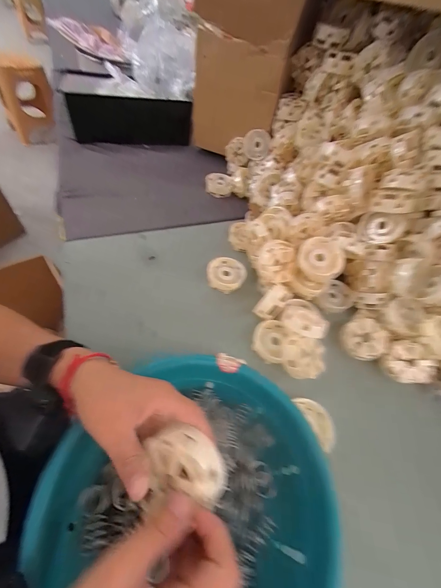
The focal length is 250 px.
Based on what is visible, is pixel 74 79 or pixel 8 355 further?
pixel 74 79

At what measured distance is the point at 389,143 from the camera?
1.396 feet

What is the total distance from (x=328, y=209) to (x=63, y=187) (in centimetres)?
57.8

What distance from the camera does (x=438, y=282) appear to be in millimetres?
420

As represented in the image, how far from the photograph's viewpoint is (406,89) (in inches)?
16.45

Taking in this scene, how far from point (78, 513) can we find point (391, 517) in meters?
0.422

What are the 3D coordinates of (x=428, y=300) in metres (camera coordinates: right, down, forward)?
(0.339, 0.011, 0.414)

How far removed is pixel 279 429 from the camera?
29.9 cm

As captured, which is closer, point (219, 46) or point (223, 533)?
point (223, 533)

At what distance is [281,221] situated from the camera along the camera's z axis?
487 mm

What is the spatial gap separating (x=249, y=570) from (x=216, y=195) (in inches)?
25.86

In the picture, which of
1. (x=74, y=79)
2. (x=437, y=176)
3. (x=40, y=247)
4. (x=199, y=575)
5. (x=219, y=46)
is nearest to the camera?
(x=199, y=575)

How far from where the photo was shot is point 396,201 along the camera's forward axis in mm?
402

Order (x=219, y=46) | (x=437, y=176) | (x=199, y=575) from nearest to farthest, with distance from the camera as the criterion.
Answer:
(x=199, y=575)
(x=437, y=176)
(x=219, y=46)

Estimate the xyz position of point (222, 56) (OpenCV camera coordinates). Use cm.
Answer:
(0.4, -50.3, 53.9)

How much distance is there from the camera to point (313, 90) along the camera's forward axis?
52.9 centimetres

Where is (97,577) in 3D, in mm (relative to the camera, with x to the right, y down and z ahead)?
(-69, 160, 143)

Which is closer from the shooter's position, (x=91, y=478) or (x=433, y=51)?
(x=91, y=478)

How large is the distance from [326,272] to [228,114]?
1.998 feet

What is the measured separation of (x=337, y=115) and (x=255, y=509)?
0.656 metres

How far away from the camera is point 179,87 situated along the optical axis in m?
0.744

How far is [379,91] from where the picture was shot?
0.417 m

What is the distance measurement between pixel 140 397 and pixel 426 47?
70.3 centimetres
